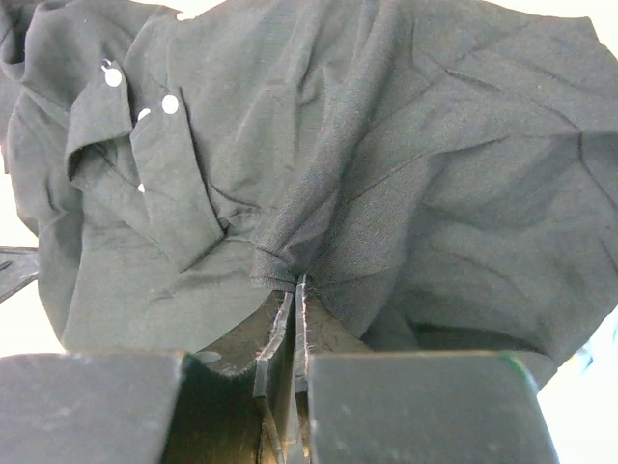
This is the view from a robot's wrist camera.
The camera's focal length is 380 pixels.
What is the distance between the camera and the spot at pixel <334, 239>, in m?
0.202 metres.

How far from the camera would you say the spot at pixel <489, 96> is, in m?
0.211 metres.

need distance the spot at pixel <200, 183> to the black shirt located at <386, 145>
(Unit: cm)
12.8 centimetres.

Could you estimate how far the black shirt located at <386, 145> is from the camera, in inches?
8.3 inches.

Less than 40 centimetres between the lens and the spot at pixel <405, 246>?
Yes.

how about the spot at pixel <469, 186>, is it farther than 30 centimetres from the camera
No.

